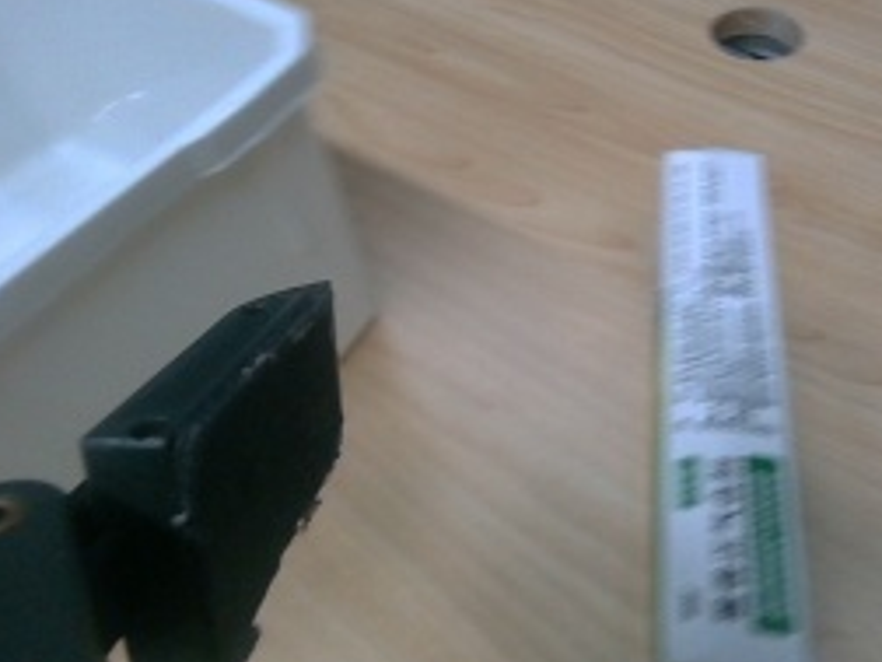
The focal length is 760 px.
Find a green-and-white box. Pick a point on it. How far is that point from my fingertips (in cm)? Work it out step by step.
Where the fingertips would meet: pixel (618, 338), depth ≈ 11.2 cm
Green-and-white box: pixel (726, 415), depth ≈ 16.9 cm
Forward = object depth − fingertip depth = 16.9 − 11.2 = 5.7 cm
Right of the fingertips ≈ 2.8 cm
Down from the fingertips ≈ 2.0 cm
Straight-line distance = √(forward² + right² + down²) = √(5.7² + 2.8² + 2.0²) = 6.7 cm
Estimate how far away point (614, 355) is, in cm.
29.0
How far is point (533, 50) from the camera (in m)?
0.412
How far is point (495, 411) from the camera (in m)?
0.278
